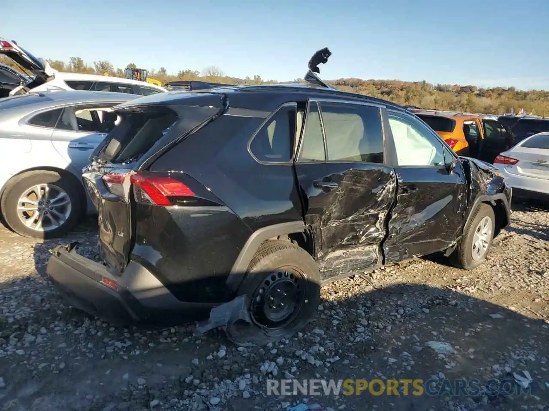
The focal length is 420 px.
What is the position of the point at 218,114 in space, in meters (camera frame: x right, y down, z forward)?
(-0.38, -0.62, 2.88)

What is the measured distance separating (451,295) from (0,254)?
4.76m

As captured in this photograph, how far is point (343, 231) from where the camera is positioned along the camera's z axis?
3.52 meters

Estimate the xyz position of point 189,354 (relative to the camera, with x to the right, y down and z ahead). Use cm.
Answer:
(-61, 107, 304)

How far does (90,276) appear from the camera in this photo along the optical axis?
2.95 meters

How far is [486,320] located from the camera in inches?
150

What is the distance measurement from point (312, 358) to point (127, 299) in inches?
53.9

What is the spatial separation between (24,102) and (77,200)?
134 centimetres

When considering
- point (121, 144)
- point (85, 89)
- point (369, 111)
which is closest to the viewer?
point (121, 144)

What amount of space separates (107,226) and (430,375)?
8.39ft

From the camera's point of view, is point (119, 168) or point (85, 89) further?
point (85, 89)

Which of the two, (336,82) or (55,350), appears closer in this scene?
(55,350)

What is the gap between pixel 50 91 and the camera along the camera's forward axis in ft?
18.2

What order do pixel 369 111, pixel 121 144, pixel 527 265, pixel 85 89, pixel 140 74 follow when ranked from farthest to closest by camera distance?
pixel 140 74 > pixel 85 89 > pixel 527 265 > pixel 369 111 > pixel 121 144

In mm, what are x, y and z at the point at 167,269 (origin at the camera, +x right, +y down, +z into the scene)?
(-687, 414, 2711)

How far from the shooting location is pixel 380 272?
4.72 meters

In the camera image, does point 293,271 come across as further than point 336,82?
No

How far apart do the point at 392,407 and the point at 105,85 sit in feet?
27.6

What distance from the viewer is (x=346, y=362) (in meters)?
3.06

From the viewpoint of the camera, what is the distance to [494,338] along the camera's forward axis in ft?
11.5

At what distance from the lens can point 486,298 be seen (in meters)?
4.25

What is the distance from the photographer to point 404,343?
335 cm

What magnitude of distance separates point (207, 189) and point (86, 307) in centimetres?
123
